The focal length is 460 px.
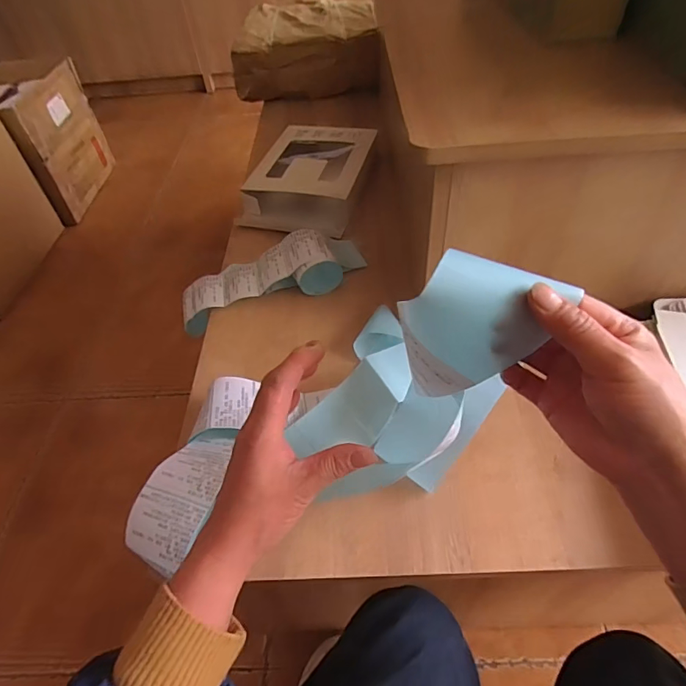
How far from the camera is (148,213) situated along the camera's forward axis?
1.78 m

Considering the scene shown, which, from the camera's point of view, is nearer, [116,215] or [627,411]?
[627,411]

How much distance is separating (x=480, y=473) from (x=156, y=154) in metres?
2.03

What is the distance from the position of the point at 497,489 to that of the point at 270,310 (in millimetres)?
420

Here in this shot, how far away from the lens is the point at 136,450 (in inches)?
44.78

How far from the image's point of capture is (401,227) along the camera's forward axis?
0.82 meters

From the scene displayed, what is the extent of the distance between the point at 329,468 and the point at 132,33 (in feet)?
8.33

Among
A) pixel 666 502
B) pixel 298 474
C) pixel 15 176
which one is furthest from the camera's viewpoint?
pixel 15 176

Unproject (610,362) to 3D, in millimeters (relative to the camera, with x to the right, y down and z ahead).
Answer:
(139, 10, 240)

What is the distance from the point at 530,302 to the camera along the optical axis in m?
0.26

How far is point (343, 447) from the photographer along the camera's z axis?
1.014 feet

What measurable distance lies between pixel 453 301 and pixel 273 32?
1.25 metres

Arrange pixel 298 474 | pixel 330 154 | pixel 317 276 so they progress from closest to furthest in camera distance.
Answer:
pixel 298 474 → pixel 317 276 → pixel 330 154

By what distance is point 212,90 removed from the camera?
2.36 meters

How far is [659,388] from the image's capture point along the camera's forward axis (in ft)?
0.77

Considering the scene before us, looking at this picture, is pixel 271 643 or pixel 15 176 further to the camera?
pixel 15 176

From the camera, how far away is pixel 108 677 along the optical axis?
271 millimetres

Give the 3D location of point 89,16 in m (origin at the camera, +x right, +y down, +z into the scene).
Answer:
(-1.130, -1.456, 2.065)

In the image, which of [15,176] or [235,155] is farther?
[235,155]

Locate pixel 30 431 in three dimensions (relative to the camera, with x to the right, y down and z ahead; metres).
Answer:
(-0.764, 0.216, 1.133)

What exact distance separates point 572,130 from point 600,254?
19.3 cm

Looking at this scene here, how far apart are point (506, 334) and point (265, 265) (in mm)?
547

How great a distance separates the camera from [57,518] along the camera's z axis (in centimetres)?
101.6
